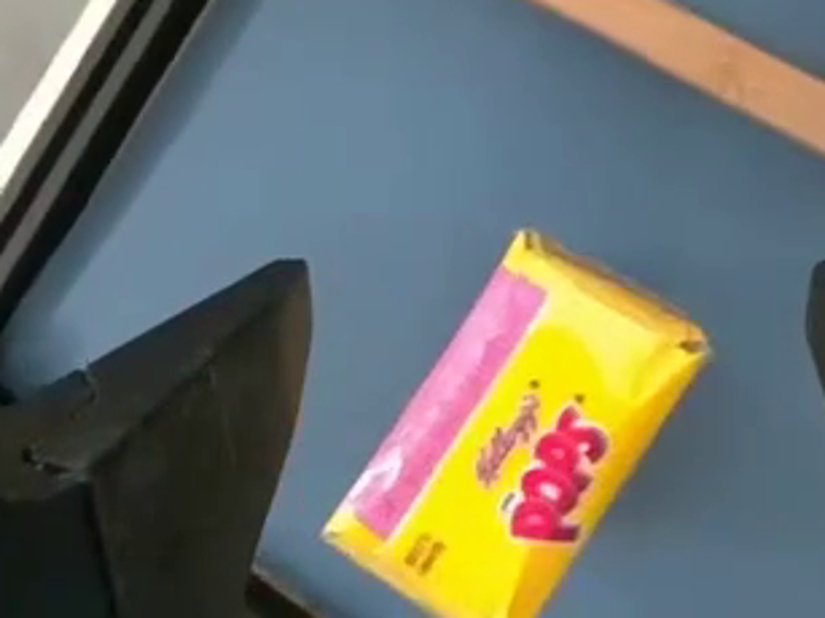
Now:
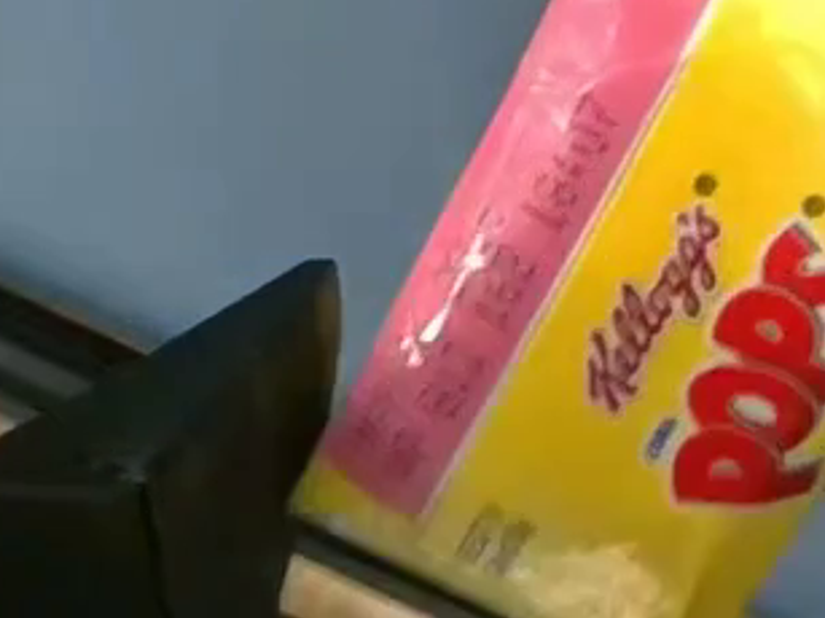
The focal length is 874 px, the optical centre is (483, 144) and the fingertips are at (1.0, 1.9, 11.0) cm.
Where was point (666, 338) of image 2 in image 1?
[513, 453]
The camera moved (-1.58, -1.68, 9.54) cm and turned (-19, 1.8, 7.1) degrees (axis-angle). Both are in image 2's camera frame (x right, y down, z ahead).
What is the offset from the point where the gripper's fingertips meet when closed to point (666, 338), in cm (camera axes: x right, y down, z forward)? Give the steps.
Match in image 1: (513, 453)
Lens distortion: small
Without the rotation = (513, 453) rotated by (19, -1.8, -7.1) degrees = (503, 148)
Parallax in y = 148 − 338 = -190 px
Pixels from centre = 148 − 144 = 4 px
Depth = (focal length × move down − pixels from centre × move ahead) ÷ parallax = (874 × (-1.68) − 4 × 9.54) ÷ (-190) = (-1468.32 − 38.16) ÷ (-190) = -1506.48 ÷ (-190) = 7.9 cm
Right of the camera = (x − centre x) × depth ÷ focal length = (666 − 483) × 7.9 ÷ 874 = 1.7 cm
Down from the camera = (y − centre y) × depth ÷ focal length = (338 − 144) × 7.9 ÷ 874 = 1.8 cm
Offset = (right, down, depth) − fingertips = (1.7, 1.8, 7.9) − (1.0, 1.9, 11.0) = (0.7, -0.1, -3.1) cm
Is that point where the fingertips would close? maybe
